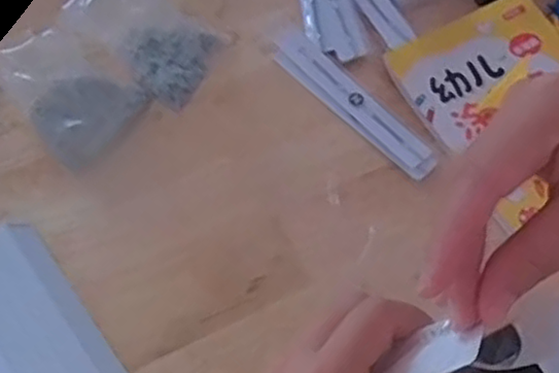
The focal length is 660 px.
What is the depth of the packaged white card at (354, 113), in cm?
67.2
